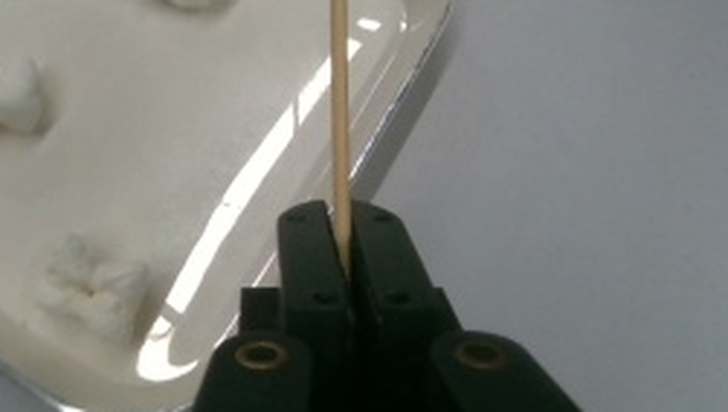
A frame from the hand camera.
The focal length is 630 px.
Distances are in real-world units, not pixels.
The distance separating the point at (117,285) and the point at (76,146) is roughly 45mm.
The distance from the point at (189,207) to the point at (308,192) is 30mm.
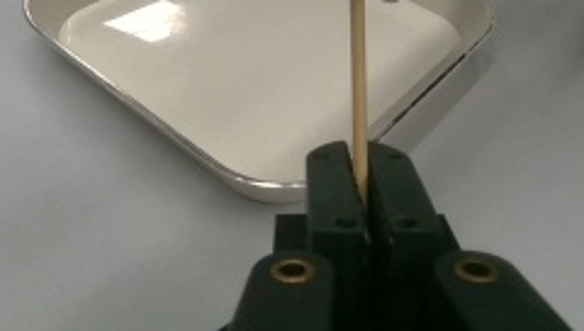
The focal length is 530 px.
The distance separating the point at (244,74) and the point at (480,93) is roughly 96mm.
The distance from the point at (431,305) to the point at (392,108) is 140mm.
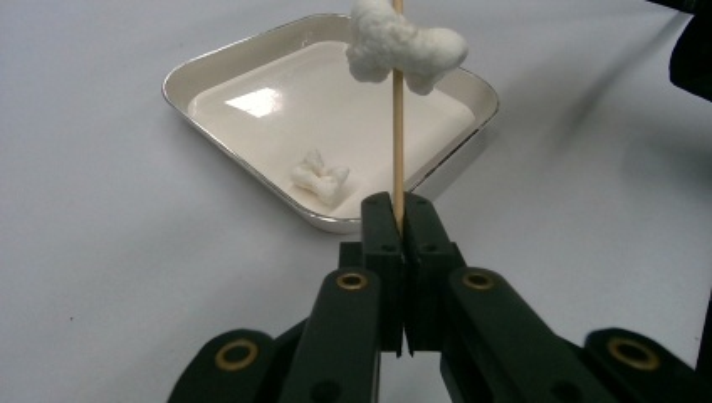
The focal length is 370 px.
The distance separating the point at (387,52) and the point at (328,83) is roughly 146mm.
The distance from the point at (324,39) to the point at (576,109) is 184mm.
